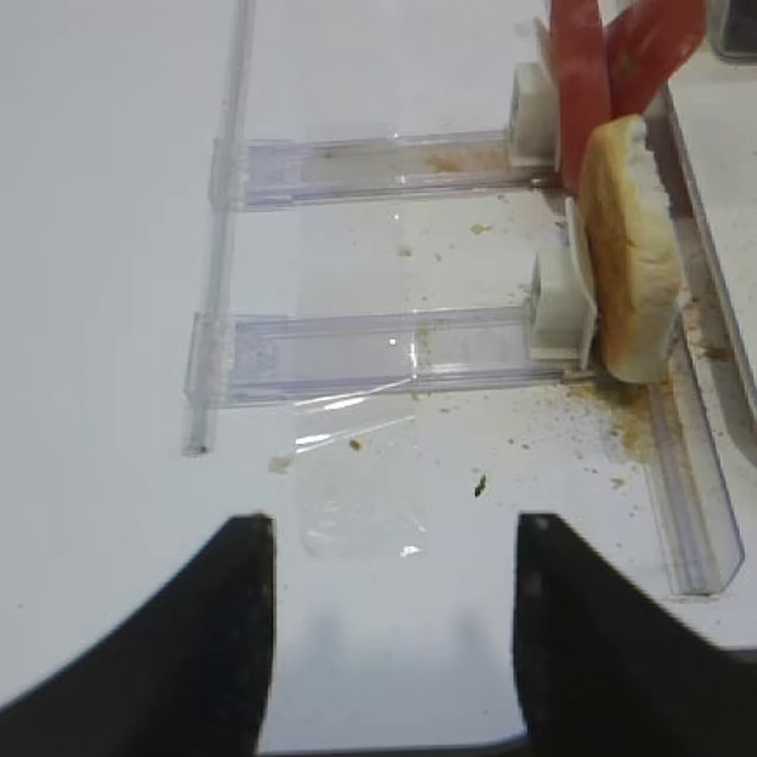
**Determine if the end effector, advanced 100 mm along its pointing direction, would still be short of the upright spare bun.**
yes

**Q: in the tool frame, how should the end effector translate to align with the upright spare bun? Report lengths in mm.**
right: 73 mm, up: 15 mm

